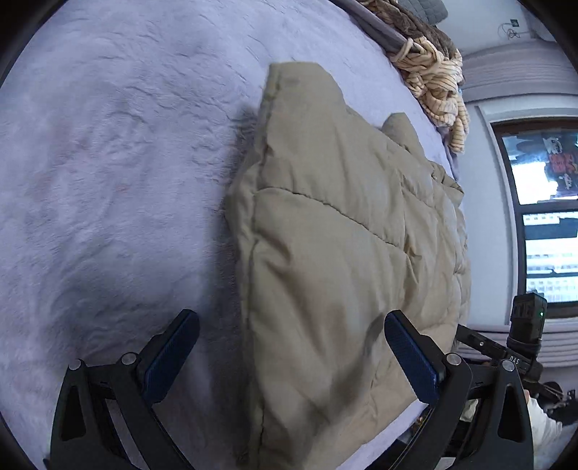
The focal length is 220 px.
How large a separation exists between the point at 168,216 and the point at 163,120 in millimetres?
46

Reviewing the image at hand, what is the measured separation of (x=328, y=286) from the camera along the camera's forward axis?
83mm

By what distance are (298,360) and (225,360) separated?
0.137 feet

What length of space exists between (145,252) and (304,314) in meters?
0.067

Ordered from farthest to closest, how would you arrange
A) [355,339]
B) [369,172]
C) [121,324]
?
1. [369,172]
2. [355,339]
3. [121,324]

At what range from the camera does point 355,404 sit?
0.270ft

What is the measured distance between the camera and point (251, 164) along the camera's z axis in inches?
3.55

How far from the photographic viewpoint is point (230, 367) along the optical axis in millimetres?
94

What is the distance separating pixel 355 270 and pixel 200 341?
0.253 feet

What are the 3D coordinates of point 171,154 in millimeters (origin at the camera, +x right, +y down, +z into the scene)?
(-52, -36, 85)

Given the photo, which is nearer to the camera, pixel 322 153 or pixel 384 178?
pixel 322 153

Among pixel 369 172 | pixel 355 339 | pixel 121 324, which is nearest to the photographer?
pixel 121 324

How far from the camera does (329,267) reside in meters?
0.086

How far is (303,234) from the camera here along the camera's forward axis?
83 mm

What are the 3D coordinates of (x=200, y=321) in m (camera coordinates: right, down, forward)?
(-0.040, 0.038, 0.089)

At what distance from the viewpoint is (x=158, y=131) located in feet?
0.261

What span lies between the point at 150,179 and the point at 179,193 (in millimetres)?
14

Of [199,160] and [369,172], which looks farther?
[369,172]

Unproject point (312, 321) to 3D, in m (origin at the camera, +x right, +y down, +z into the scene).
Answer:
(0.009, 0.033, 0.080)

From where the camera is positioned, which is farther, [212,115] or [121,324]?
[212,115]

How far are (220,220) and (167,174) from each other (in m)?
0.033

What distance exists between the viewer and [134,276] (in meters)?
0.070

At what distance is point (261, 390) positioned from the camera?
70 mm
